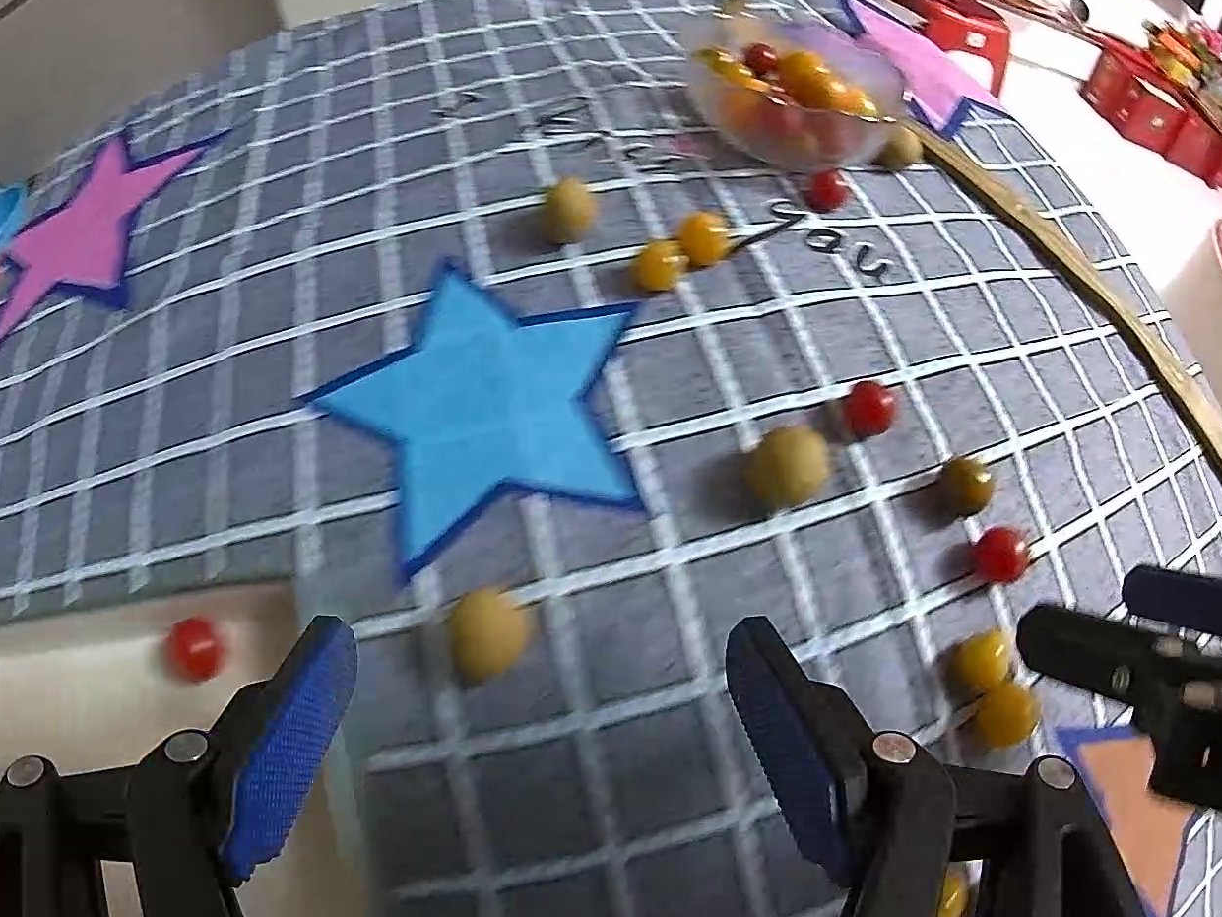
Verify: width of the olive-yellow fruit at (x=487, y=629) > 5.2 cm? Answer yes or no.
No
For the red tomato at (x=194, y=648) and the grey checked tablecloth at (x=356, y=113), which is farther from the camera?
The grey checked tablecloth
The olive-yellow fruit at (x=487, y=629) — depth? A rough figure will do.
Approx. 16 cm
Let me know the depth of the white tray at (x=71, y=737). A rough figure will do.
Approx. 17 cm
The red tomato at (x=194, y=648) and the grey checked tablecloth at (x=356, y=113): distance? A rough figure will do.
Approx. 31 cm
